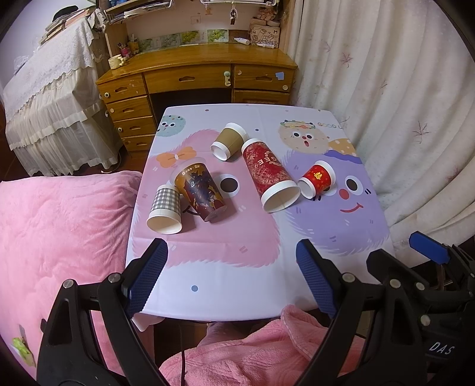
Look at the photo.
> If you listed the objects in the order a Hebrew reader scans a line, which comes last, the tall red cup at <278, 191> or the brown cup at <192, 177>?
the brown cup
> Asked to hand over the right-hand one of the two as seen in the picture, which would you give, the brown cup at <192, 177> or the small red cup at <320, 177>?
the small red cup
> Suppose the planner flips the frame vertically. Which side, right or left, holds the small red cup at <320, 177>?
right
